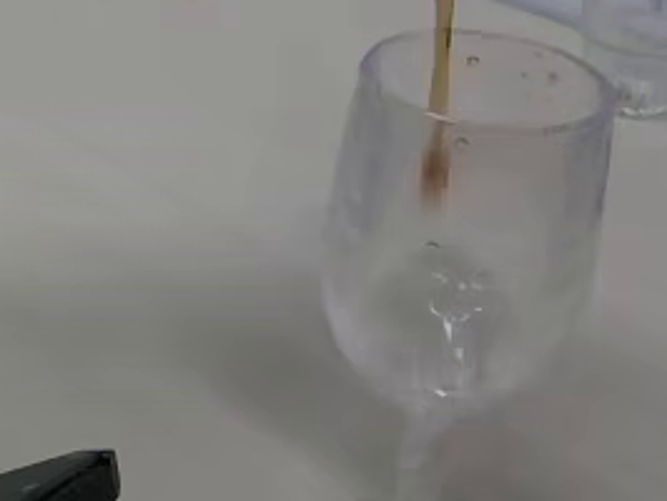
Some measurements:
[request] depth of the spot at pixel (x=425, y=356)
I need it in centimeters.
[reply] 25.0
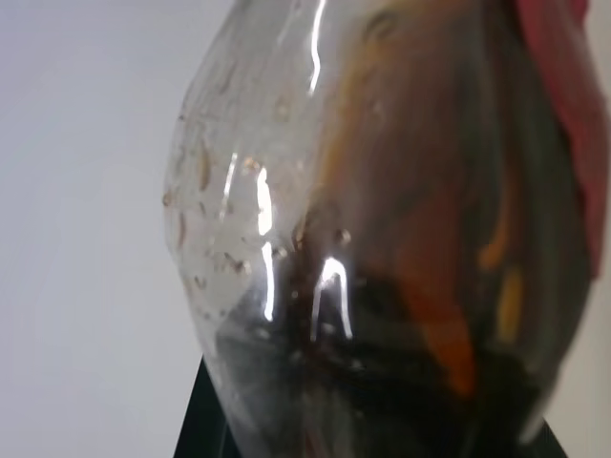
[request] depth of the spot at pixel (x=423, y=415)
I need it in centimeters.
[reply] 6.5
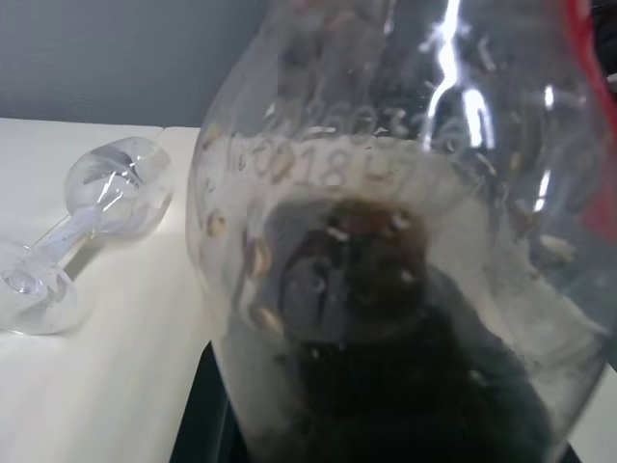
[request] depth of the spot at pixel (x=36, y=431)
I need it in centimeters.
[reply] 17.1
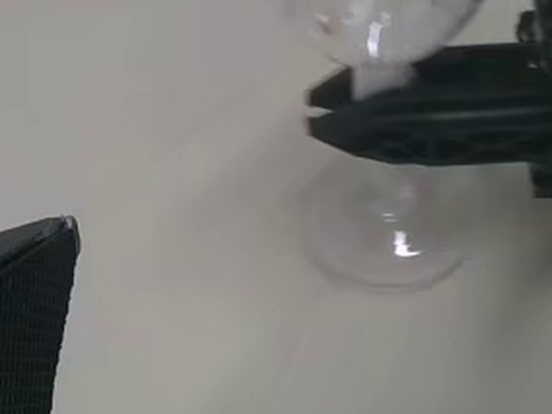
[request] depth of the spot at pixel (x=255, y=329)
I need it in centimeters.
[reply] 26.9
